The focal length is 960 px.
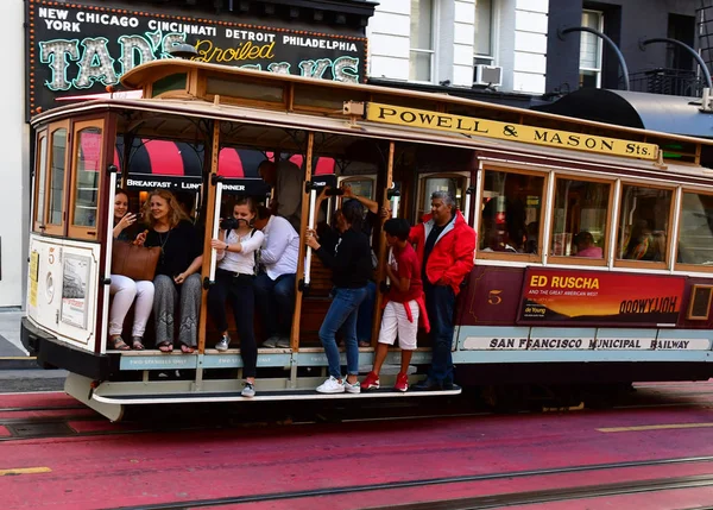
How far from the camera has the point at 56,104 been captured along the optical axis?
16422 millimetres

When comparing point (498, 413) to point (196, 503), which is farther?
point (498, 413)

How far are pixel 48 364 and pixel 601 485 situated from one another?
4823 mm

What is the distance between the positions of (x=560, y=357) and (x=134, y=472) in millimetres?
5035

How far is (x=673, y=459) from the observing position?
8703 mm

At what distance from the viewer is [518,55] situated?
20281mm

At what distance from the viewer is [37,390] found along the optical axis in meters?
10.3

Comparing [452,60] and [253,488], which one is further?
[452,60]

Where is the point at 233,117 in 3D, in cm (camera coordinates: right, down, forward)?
(-105, -117, 816)

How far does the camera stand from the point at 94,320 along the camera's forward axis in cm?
773

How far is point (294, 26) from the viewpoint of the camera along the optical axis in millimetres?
18250

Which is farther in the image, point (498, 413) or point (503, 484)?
point (498, 413)

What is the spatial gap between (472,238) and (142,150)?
19.0ft

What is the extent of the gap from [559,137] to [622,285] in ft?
5.86

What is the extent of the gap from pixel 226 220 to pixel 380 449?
2.41m

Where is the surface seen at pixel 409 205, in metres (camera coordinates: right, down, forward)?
(0.57, -0.54, 10.41)

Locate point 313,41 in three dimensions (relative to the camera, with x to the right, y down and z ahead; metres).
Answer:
(-0.83, -4.10, 18.38)

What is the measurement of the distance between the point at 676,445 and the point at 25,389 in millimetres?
6794

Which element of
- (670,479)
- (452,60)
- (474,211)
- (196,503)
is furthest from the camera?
(452,60)

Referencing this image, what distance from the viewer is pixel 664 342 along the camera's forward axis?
1113 centimetres

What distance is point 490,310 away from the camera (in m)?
9.79

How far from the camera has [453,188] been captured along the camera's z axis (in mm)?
9914

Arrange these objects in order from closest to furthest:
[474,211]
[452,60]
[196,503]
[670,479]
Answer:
[196,503], [670,479], [474,211], [452,60]
